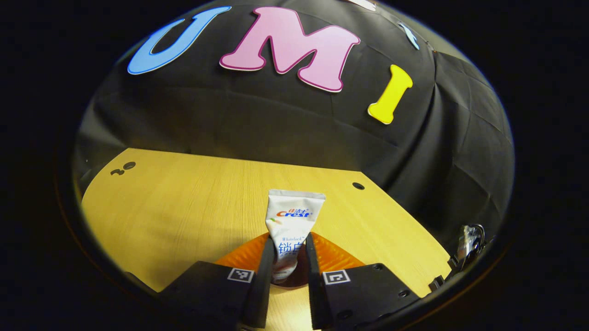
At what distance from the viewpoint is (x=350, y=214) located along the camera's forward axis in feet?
1.19

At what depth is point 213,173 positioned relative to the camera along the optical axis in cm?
37.5

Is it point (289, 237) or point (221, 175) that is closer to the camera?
point (289, 237)

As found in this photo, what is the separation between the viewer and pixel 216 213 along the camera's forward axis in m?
0.26

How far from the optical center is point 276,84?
0.34m

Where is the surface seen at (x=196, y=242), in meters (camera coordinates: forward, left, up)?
(0.180, 0.164, -0.141)

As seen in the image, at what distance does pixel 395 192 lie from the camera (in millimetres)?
694

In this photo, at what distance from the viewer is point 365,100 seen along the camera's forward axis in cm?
43.1

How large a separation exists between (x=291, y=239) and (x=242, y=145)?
400mm

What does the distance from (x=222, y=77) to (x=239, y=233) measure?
425 millimetres

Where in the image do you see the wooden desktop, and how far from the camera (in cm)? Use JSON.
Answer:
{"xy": [184, 207], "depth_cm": 23.5}

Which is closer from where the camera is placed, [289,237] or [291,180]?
[289,237]

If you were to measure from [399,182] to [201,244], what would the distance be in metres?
0.91

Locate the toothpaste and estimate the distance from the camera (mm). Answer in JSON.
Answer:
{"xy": [291, 229], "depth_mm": 119}

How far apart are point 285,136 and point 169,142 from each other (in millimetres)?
405

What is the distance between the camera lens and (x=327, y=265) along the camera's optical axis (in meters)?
0.08

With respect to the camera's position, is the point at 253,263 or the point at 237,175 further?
the point at 237,175

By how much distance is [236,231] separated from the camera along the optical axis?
235 mm

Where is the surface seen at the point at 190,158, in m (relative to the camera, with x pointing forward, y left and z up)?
(0.400, 0.338, 0.037)
